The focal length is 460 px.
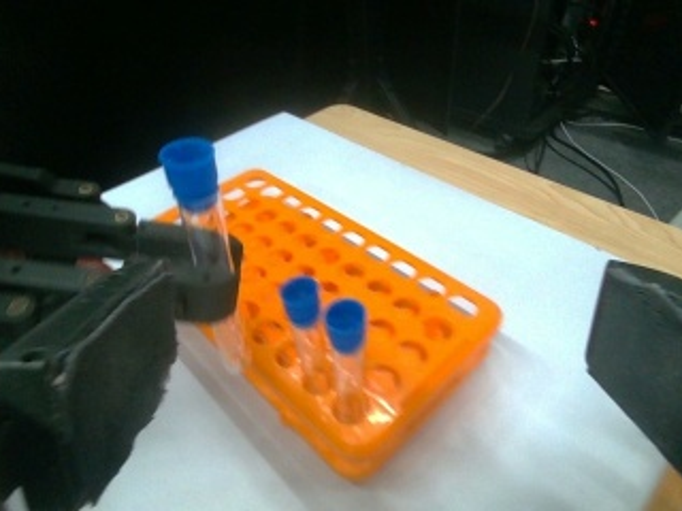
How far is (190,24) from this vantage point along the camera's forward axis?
1132 mm

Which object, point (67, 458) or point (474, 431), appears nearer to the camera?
point (67, 458)

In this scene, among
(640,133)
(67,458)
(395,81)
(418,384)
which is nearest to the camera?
(67,458)

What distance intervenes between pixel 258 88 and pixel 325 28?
0.314m

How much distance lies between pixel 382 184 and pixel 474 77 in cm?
120.2

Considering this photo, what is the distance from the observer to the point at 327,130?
54.6 cm

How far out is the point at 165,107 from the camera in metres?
1.154

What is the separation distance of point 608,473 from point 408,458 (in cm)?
10.2

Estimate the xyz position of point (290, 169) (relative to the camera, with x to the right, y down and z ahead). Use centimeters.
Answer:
(-5.3, -9.1, 48.6)

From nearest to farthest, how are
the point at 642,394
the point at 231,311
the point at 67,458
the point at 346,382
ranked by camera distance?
the point at 67,458 < the point at 642,394 < the point at 231,311 < the point at 346,382

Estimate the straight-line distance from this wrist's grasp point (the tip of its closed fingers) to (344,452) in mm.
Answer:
131

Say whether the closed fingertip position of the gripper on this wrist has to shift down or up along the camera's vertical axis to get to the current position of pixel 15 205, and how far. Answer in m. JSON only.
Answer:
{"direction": "up", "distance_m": 0.025}

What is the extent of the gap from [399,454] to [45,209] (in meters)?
0.208

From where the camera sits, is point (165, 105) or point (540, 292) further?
point (165, 105)

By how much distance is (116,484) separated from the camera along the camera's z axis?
25.0cm

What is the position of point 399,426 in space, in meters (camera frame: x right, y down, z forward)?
(0.028, 0.082, 0.222)

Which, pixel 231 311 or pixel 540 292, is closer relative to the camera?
pixel 231 311

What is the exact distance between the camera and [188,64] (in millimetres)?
1169

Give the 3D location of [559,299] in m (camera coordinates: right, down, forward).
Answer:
(0.155, 0.031, 0.330)

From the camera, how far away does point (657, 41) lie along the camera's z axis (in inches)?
57.47

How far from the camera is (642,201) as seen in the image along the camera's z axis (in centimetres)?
143.6

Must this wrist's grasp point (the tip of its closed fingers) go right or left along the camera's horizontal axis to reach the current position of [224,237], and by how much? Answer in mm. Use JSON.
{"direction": "left", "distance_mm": 49}

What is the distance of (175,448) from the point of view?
0.264 meters

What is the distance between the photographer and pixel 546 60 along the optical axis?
1566 mm

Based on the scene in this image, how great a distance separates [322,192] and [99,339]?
39.5cm

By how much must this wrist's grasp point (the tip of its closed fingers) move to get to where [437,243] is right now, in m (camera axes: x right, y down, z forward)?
(0.073, -0.016, 0.271)
